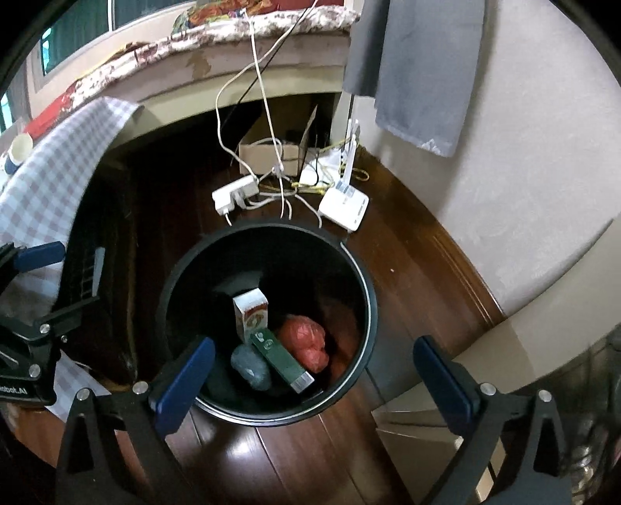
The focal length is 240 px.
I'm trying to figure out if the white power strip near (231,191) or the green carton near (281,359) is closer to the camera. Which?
The green carton, I think.
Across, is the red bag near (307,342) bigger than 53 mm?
yes
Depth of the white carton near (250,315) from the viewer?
Maybe 376 mm.
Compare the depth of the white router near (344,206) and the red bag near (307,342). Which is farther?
I think the white router.
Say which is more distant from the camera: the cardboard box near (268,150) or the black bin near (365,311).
The cardboard box is farther.
